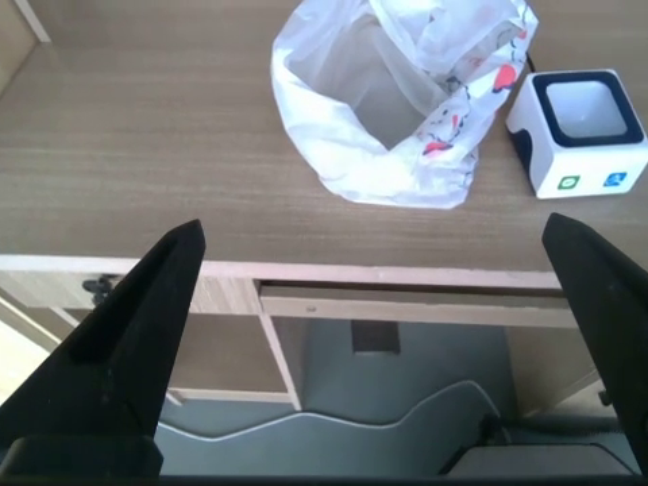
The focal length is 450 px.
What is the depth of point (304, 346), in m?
1.045
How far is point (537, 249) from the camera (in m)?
0.401
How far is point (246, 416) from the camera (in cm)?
99.6
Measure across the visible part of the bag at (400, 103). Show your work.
Actual size ≈ 21.7 cm
Endpoints: (277, 103), (502, 103)
Size in pixels = 502 - 277 = 225 px
